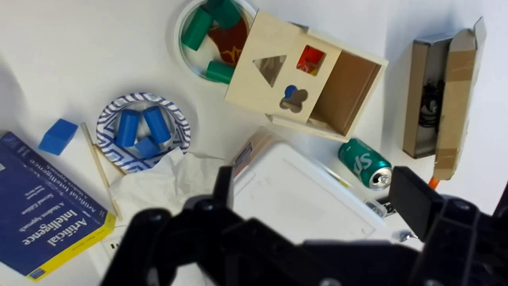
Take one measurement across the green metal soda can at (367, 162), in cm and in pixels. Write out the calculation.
True size ~ 6.0 cm
Edge pixels: (355, 175), (377, 153)
Apparent size = sqrt((377 - 355)**2 + (175 - 153)**2) = 31 px
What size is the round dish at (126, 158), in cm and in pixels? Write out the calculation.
True size ~ 14.6 cm
Edge pixels: (99, 147), (181, 112)
Apparent size = sqrt((181 - 99)**2 + (147 - 112)**2) = 89 px
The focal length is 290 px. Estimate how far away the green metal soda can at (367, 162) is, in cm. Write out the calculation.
Distance = focal length * true size / apparent size = 290 * 6.0 / 31 = 56.1 cm
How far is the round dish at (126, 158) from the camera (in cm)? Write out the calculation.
Distance = focal length * true size / apparent size = 290 * 14.6 / 89 = 47.6 cm
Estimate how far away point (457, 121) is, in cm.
54.9
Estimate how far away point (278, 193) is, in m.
0.499
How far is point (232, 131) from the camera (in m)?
0.566
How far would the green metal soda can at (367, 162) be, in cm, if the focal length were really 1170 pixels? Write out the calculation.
Distance = focal length * true size / apparent size = 1170 * 6.0 / 31 = 226.5 cm
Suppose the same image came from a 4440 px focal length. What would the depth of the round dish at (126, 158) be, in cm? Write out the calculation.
Distance = focal length * true size / apparent size = 4440 * 14.6 / 89 = 728.4 cm
